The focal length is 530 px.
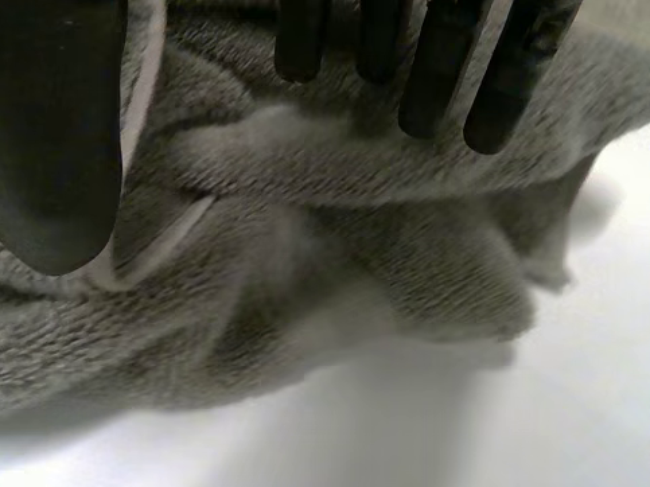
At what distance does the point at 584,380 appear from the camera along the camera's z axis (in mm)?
231

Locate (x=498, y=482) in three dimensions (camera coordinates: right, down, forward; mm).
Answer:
(62, 86, 198)

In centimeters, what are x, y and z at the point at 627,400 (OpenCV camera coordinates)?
(12.4, 6.4, 22.7)

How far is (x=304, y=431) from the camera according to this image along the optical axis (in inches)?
8.00

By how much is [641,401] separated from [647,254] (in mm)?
99

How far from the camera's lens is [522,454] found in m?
0.207

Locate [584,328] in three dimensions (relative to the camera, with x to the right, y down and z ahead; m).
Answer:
(0.119, 0.039, 0.251)

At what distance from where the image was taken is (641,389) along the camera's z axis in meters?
0.231

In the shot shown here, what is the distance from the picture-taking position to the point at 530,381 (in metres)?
0.228

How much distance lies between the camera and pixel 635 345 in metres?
0.247

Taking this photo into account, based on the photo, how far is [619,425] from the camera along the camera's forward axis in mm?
219

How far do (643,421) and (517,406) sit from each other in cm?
5.1

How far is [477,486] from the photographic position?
19.6cm

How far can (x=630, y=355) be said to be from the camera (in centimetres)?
24.3

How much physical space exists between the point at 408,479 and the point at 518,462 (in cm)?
4.3
